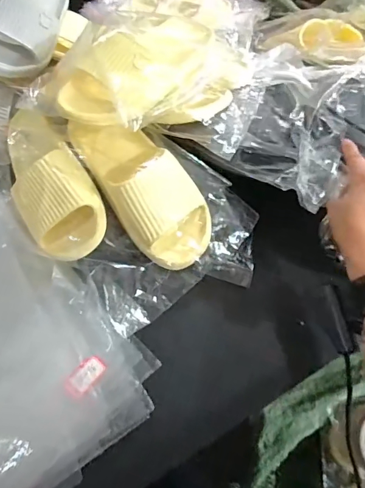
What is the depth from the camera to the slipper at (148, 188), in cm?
52.8
